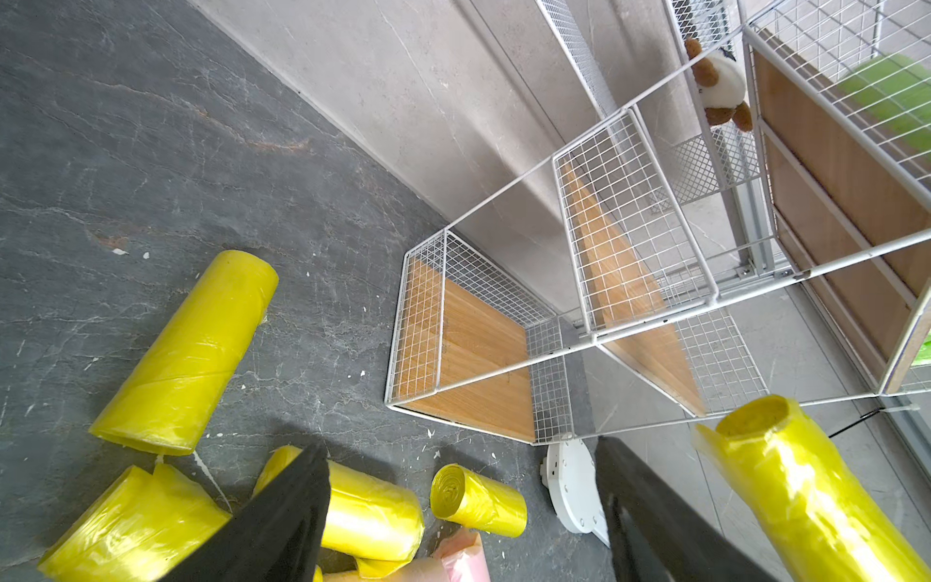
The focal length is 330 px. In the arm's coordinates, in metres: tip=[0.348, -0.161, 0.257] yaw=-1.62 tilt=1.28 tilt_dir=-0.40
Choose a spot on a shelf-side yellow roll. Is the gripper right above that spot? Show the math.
Shelf-side yellow roll: pixel (835, 538)
Where the gripper would land: (218, 506)
Gap right in the image ≈ 0.190 m
Gap up in the image ≈ -0.017 m
Image right, in the arm's axes = (cos(yaw), sin(yaw)) = (cos(-1.62), sin(-1.62)) = (-0.049, -0.999)
Image up, in the arm's axes = (-sin(yaw), cos(yaw)) = (0.999, -0.049)
Move = gap right * image right + gap up * image up = 0.190 * (-0.049, -0.999) + (-0.017) * (0.999, -0.049) = (-0.026, -0.189) m
Target = tip + move = (0.348, -0.161) + (-0.026, -0.189) = (0.322, -0.350) m
Distance to move = sqrt((-0.026)^2 + (-0.189)^2) = 0.191 m
Lined up (within 0.02 m)? 0.191 >= 0.02, so no
